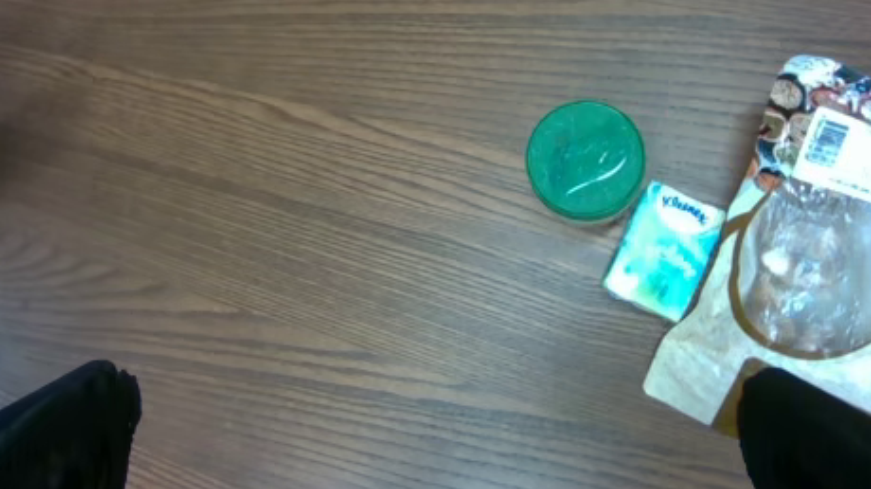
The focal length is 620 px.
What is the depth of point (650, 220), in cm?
38.0
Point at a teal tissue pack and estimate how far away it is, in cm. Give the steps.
Pixel: (673, 232)
Edge pixels: (640, 307), (689, 197)
Span in the image = √((689 − 640)² + (307 − 197)²) = 120 px
Actual span ≈ 7.4 cm
Distance from the camera = focal length × actual span / span in the image = 620 × 7.4 / 120 = 38.2 cm
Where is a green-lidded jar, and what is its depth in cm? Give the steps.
Pixel: (584, 156)
Edge pixels: (586, 101), (586, 222)
Span in the image = 222 − 101 = 121 px
Actual span ≈ 6.8 cm
Distance from the camera = focal length × actual span / span in the image = 620 × 6.8 / 121 = 34.8 cm
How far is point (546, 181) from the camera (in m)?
0.344
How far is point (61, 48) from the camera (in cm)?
54.9
